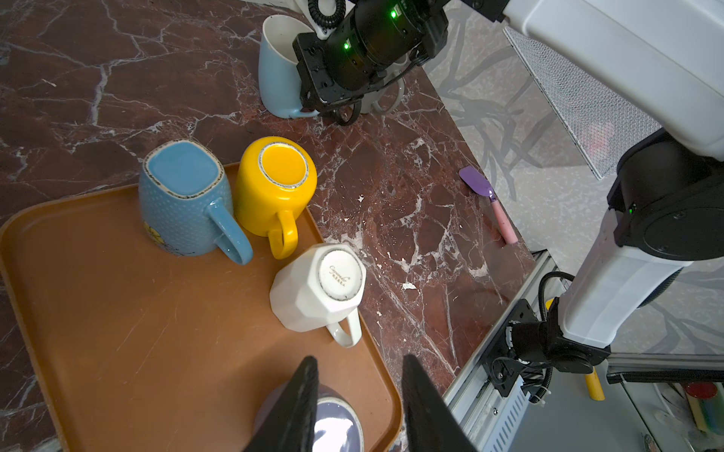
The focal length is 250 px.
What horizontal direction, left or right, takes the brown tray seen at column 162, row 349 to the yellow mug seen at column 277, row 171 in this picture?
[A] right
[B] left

A

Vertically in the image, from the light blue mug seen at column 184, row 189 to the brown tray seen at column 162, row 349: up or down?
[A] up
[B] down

B

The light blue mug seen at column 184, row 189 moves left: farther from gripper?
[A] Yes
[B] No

A

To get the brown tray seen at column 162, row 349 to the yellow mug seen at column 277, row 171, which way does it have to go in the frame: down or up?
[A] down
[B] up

B

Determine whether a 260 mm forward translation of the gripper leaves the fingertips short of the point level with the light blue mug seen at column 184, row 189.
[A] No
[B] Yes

A

